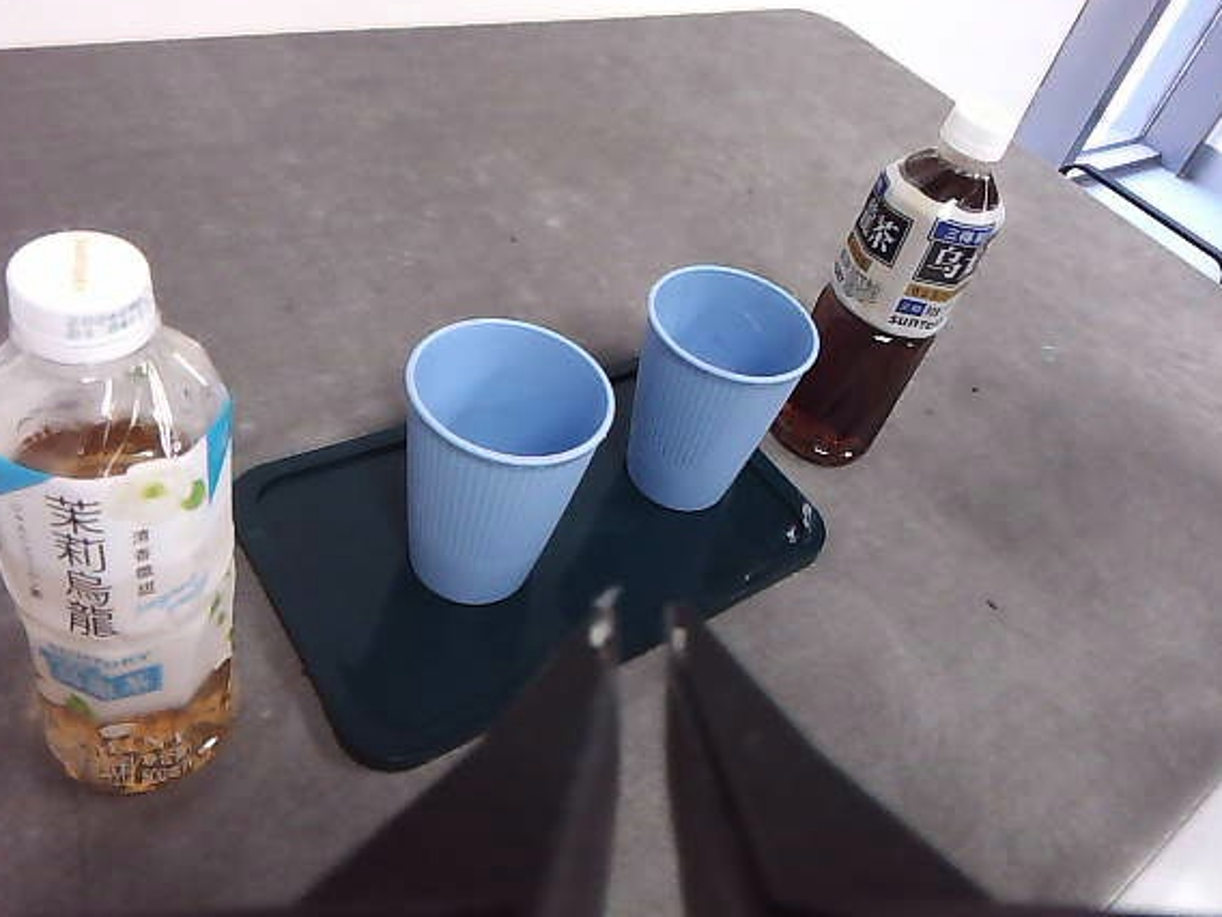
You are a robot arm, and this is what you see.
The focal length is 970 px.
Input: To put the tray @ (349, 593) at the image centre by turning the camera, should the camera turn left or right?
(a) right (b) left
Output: b
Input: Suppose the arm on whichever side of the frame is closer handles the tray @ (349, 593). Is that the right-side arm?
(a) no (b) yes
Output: a
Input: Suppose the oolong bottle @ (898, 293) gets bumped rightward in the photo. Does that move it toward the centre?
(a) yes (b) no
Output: b
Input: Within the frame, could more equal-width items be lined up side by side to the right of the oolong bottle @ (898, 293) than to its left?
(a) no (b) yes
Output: a
